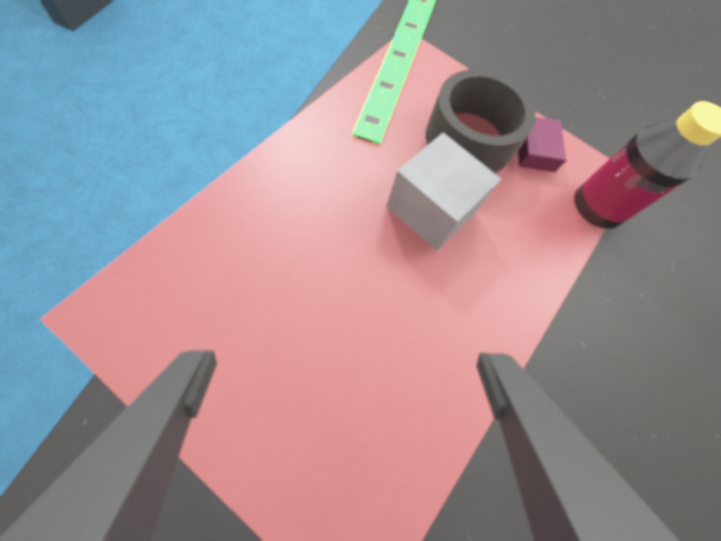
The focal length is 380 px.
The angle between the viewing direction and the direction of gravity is 24 deg.
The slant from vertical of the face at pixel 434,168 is 90 deg.
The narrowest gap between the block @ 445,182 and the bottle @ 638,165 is 4 inches.
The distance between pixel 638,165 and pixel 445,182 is 6 inches.
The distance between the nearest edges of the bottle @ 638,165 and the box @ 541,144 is 1 inch.
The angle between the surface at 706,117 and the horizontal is 1 deg.
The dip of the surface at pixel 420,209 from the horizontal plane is 90 deg.
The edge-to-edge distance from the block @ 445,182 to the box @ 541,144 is 3 inches.
